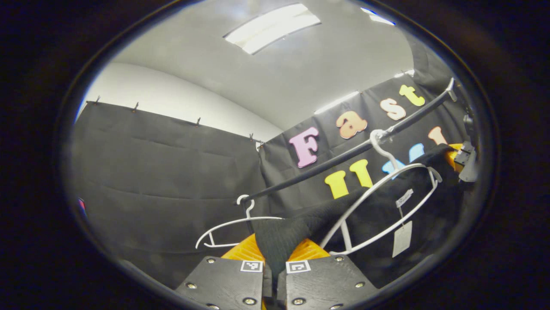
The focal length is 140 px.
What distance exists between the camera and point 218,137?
3.880 ft

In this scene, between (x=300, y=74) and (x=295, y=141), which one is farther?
(x=300, y=74)

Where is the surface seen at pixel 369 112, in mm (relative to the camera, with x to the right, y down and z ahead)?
(730, -381, 808)

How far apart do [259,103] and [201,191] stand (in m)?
2.084

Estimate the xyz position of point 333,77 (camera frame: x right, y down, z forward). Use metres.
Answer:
(0.988, -1.495, 1.764)

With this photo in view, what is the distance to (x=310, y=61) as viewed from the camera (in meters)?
1.526

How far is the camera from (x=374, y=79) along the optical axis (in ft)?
5.179

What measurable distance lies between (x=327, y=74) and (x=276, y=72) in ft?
2.739

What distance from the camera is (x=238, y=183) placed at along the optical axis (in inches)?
40.90

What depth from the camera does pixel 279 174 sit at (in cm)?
118.8

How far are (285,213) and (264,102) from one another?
2.113 meters

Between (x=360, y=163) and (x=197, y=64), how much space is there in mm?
2409

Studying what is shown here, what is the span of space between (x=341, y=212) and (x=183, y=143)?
107.2cm

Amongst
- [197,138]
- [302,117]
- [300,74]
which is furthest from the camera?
[302,117]

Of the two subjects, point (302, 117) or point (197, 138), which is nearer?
point (197, 138)

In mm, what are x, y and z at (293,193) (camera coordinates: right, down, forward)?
(160, 326, 1048)

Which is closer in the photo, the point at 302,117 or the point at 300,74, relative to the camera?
the point at 300,74

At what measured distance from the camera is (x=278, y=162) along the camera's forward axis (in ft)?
4.112

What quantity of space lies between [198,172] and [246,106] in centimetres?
194.1

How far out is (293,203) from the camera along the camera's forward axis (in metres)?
1.018

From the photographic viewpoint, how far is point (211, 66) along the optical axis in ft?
4.814

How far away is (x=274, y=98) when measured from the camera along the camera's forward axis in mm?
2249

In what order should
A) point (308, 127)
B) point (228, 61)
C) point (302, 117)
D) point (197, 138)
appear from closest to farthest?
1. point (197, 138)
2. point (308, 127)
3. point (228, 61)
4. point (302, 117)
